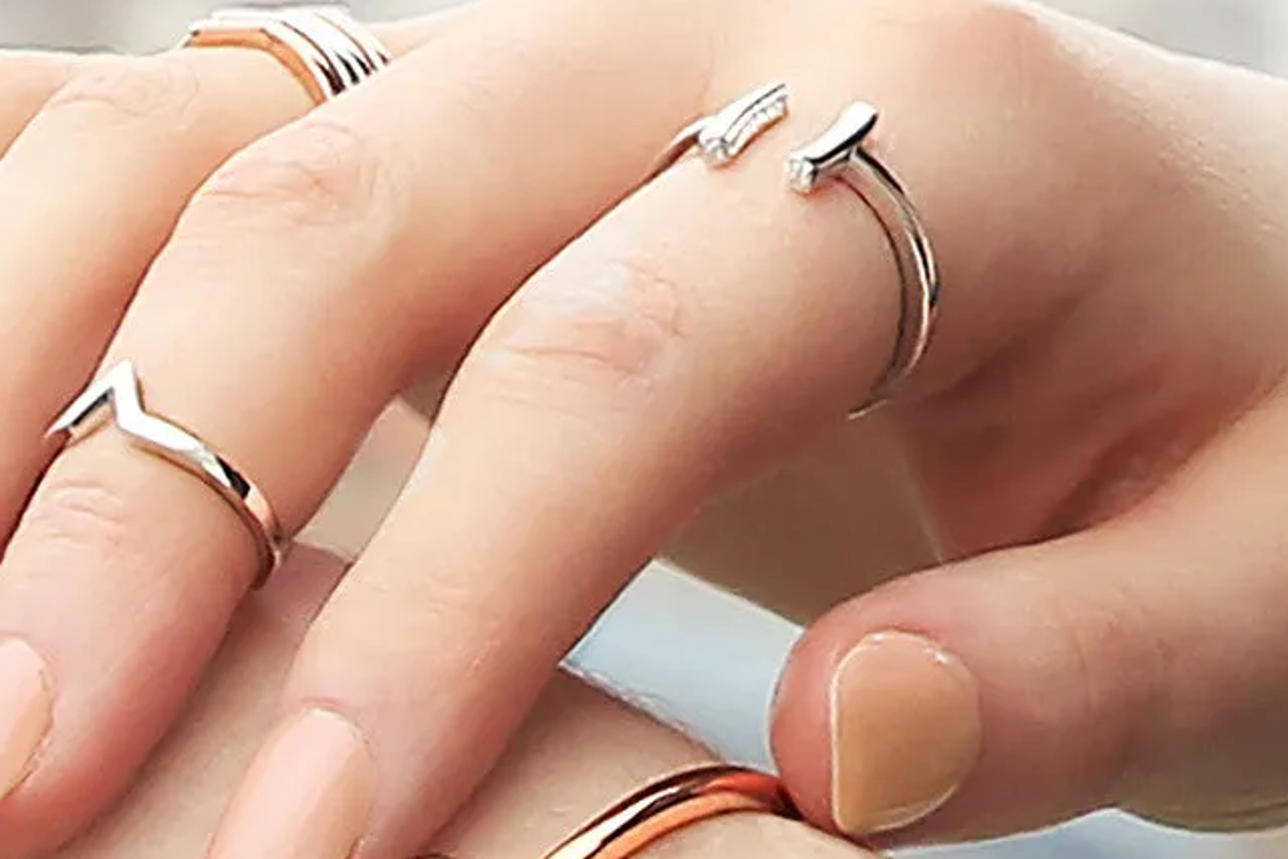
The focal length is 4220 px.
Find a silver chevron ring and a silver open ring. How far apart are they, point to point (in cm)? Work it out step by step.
Silver chevron ring: pixel (172, 450), depth ≈ 27.7 cm
Silver open ring: pixel (893, 220), depth ≈ 30.0 cm
Difference in the image plane ≈ 5.3 cm
Depth difference = 30.0 − 27.7 = 2.3 cm
Straight-line distance = √(difference in the image plane² + depth difference²) = √(5.3² + 2.3²) = 5.8 cm
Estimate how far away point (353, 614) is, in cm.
27.0
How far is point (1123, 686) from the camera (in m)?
0.310
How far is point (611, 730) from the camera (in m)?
0.278
